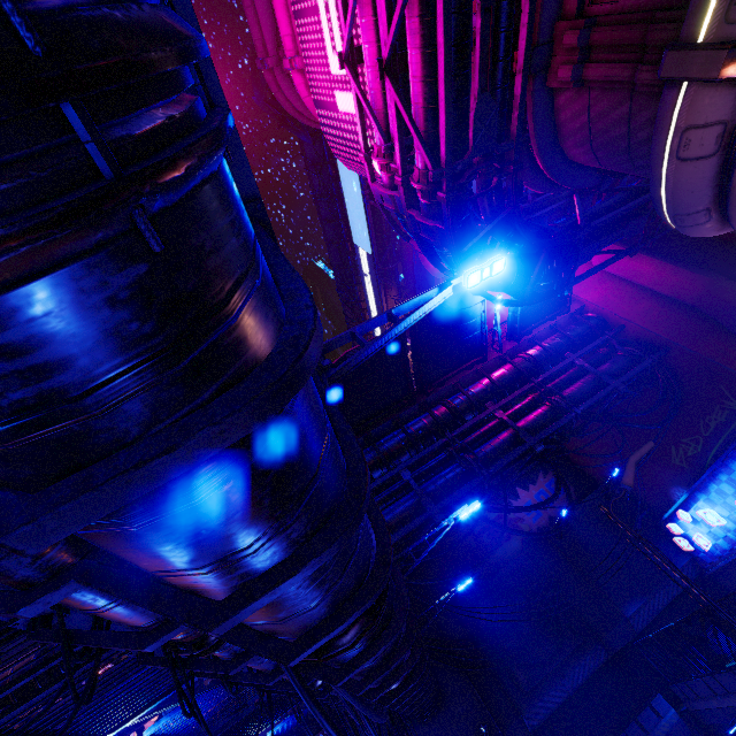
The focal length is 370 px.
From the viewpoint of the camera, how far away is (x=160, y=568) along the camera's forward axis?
7.14 feet

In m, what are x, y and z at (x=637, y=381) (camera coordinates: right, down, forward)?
(13.11, 0.64, 17.89)

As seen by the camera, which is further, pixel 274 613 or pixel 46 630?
pixel 46 630

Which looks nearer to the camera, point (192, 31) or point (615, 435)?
point (192, 31)

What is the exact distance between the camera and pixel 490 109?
8328mm

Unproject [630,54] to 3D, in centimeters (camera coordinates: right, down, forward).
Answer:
(531, -633, 744)

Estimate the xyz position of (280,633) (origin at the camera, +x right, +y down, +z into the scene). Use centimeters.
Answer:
(-85, 256, 355)

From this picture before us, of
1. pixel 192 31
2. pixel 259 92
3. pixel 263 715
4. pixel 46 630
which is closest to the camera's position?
pixel 192 31

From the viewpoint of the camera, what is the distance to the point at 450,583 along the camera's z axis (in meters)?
24.0

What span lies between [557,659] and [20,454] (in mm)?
25678

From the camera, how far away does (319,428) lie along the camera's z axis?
2559mm

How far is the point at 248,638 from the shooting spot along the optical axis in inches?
139

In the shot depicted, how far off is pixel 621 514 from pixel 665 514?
2414 mm

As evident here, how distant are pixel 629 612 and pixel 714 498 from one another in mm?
7464

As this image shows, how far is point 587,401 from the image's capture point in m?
15.8

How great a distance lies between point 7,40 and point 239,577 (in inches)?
105

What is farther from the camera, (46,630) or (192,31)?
(46,630)

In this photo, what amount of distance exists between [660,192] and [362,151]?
27.4ft

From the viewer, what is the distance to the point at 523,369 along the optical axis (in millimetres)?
17766

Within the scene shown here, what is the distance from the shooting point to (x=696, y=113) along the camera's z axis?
20.8ft

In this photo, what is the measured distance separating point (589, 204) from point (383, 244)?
2253 centimetres

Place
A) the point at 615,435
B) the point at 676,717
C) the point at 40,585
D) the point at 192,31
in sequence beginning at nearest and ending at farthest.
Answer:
1. the point at 192,31
2. the point at 40,585
3. the point at 676,717
4. the point at 615,435

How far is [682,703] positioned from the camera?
18.3 meters
